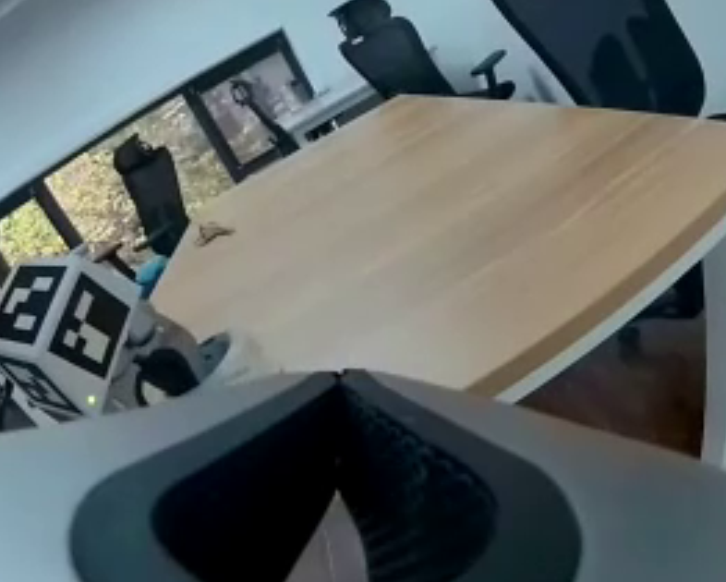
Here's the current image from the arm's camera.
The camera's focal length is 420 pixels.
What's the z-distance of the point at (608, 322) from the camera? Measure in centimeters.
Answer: 32.6 centimeters
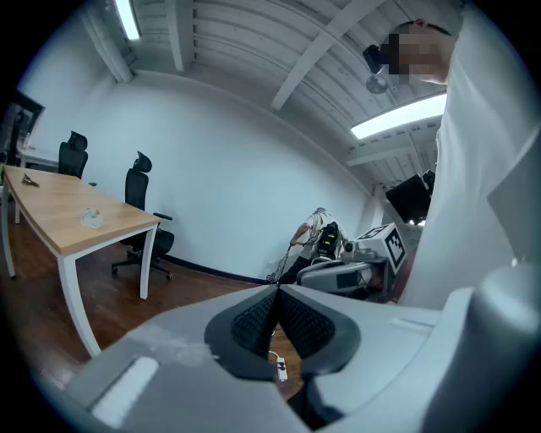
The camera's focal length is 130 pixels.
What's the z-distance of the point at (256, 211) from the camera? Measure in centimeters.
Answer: 179.9 centimeters
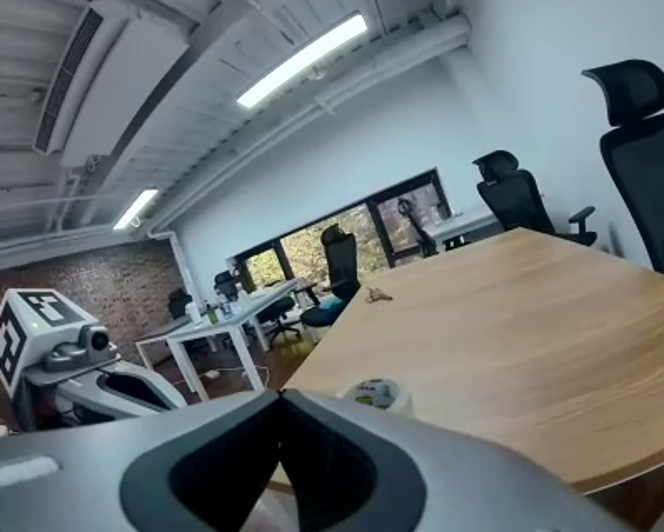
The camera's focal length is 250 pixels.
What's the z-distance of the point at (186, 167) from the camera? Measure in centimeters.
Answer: 354.2 centimeters
